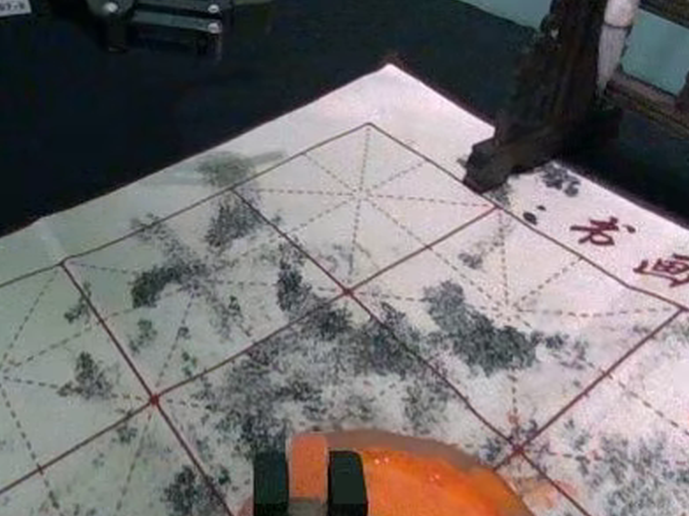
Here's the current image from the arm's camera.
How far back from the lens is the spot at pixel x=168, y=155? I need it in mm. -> ~395 mm
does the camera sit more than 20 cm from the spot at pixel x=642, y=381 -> yes
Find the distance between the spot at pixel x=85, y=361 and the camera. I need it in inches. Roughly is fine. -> ~11 in
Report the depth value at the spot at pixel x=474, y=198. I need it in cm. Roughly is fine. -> ~37 cm
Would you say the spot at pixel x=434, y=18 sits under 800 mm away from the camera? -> yes
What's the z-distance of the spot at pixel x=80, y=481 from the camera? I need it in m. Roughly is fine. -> ~0.25 m
